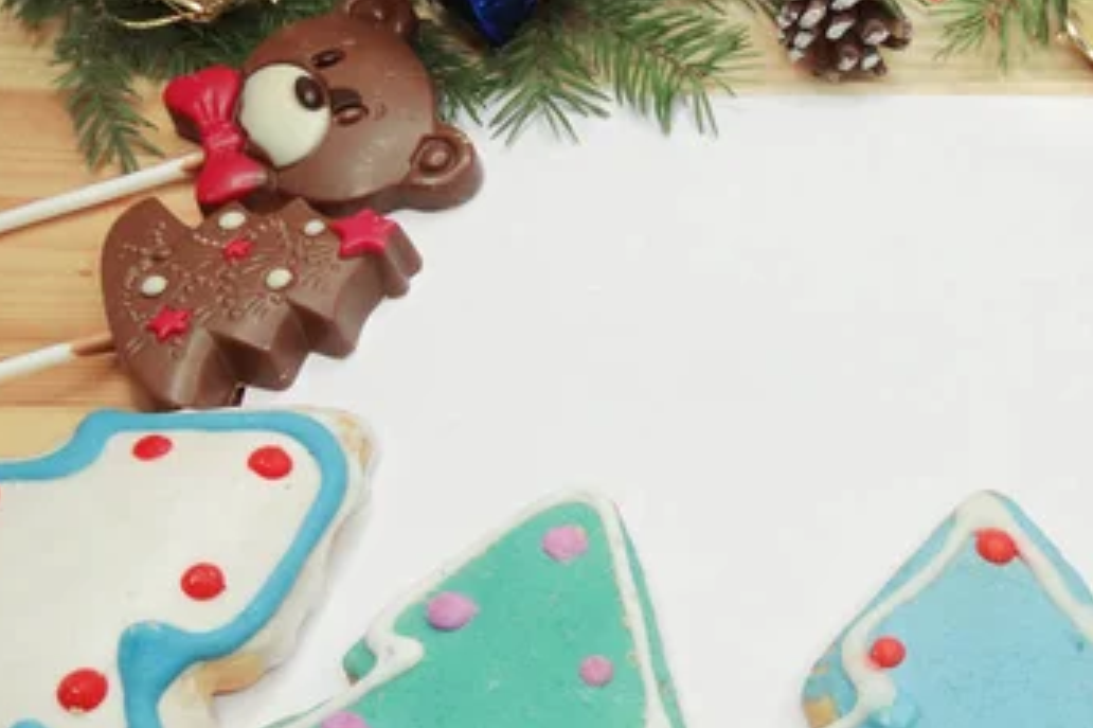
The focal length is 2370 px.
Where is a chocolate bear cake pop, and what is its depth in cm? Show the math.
Pixel: (354, 112)
Endpoints: (278, 33), (446, 205)
Size in pixels = sqrt((446 - 278)^2 + (205 - 33)^2) = 240 px
Real size: about 4.8 cm
Depth = focal length * real size / size in pixels = 2370 * 4.8 / 240 = 47.4 cm
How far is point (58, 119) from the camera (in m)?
0.497
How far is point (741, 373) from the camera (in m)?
0.461
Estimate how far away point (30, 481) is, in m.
0.430
